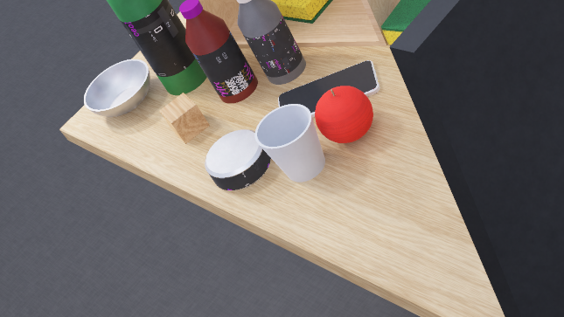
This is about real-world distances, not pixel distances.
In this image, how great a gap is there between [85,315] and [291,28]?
3.852ft

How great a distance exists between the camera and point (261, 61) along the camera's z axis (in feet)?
4.114

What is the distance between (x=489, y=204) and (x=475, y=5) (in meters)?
0.159

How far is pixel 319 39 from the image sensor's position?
1.296 metres

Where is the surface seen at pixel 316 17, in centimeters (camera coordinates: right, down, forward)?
(5.1, -21.4, 133.1)

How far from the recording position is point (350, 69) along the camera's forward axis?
122.0 cm

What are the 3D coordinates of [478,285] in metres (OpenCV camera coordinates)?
(0.200, 0.129, 0.908)

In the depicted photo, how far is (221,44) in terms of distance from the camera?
4.018 ft

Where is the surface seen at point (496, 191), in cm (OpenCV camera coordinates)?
(16.0, 2.5, 66.3)

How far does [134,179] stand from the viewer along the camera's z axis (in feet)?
8.271

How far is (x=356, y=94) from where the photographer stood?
1.096 metres

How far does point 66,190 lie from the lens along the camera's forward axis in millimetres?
2619

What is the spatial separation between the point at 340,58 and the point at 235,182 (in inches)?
10.08

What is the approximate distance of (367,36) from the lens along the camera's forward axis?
1255 millimetres

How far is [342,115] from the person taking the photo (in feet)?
3.557

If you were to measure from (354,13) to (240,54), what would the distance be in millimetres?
185
